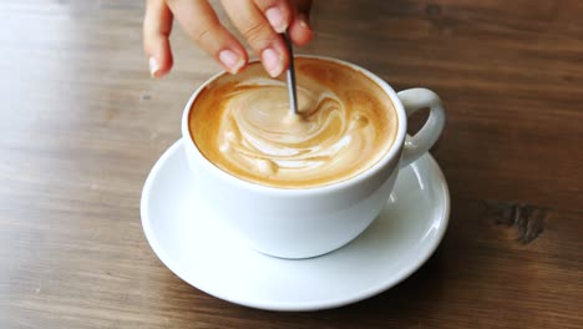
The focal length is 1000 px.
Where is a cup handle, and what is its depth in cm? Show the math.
Location: (429, 126)
Edge pixels: (415, 160), (425, 89)
Span in the image = √((425 − 415)² + (160 − 89)²) = 72 px
Actual span ≈ 3.6 cm
Distance = focal length × actual span ÷ span in the image = 1000 × 3.6 ÷ 72 = 50.0 cm
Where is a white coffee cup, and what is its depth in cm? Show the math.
Location: (314, 203)
Edge pixels: (222, 218), (439, 136)
Span in the image = √((439 − 222)² + (218 − 136)²) = 232 px
Actual span ≈ 10.7 cm
Distance = focal length × actual span ÷ span in the image = 1000 × 10.7 ÷ 232 = 46.1 cm
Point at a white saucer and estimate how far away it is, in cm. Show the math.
Location: (293, 278)
Edge pixels: (148, 241), (437, 243)
Span in the image = √((437 − 148)² + (243 − 241)²) = 289 px
Actual span ≈ 14.2 cm
Distance = focal length × actual span ÷ span in the image = 1000 × 14.2 ÷ 289 = 49.1 cm
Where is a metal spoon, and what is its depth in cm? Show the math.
Location: (292, 77)
Edge pixels: (287, 33), (294, 114)
Span in the image = √((294 − 287)² + (114 − 33)²) = 81 px
Actual span ≈ 4.0 cm
Distance = focal length × actual span ÷ span in the image = 1000 × 4.0 ÷ 81 = 49.4 cm
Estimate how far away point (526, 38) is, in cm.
66.0
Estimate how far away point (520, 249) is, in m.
0.498
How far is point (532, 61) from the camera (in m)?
0.632
